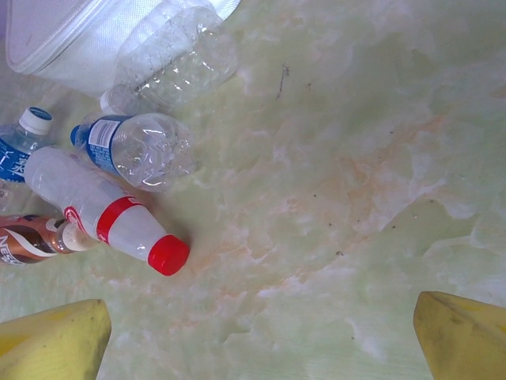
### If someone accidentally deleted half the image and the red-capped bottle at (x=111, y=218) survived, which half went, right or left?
Right.

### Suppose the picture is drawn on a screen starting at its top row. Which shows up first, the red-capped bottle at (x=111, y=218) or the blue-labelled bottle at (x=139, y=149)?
The blue-labelled bottle.

